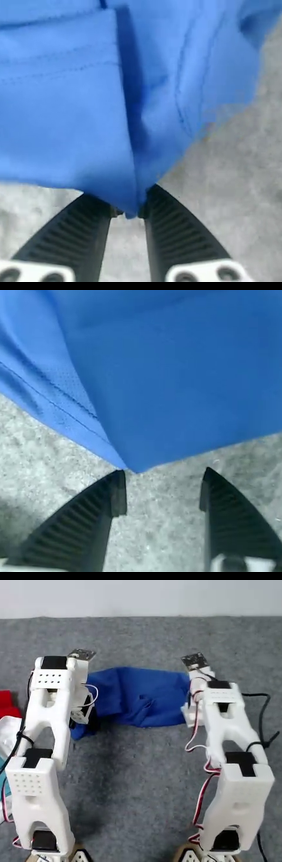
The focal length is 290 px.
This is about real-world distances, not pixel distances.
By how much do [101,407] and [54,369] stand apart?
0.090ft

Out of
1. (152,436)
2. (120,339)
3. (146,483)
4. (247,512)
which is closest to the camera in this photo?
(247,512)

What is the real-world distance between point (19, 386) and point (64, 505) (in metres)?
0.065

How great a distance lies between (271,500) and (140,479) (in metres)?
0.084

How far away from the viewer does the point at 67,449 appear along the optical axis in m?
0.158

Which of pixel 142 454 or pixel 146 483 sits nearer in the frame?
pixel 142 454

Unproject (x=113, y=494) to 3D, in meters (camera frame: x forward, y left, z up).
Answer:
(0.117, 0.011, -0.025)

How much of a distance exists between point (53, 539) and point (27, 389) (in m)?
0.077

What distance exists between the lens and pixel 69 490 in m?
0.172

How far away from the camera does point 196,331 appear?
11.9cm

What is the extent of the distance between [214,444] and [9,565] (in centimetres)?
10.2

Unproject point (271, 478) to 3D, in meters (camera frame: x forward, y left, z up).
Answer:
(0.173, -0.077, -0.028)

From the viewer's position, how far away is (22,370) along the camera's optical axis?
135 mm

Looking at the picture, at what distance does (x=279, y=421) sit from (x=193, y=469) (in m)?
0.052

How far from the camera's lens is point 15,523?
0.183 meters

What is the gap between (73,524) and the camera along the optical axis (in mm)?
97

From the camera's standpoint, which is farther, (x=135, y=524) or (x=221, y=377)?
(x=135, y=524)

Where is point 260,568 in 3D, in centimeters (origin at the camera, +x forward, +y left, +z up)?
(7.5, -3.1, -3.5)

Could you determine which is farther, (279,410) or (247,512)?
(279,410)

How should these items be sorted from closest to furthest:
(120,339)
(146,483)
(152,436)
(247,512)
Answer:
1. (247,512)
2. (120,339)
3. (152,436)
4. (146,483)

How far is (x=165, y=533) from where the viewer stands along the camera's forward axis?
7.61 inches

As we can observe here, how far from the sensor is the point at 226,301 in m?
0.115

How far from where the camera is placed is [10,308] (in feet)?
0.397
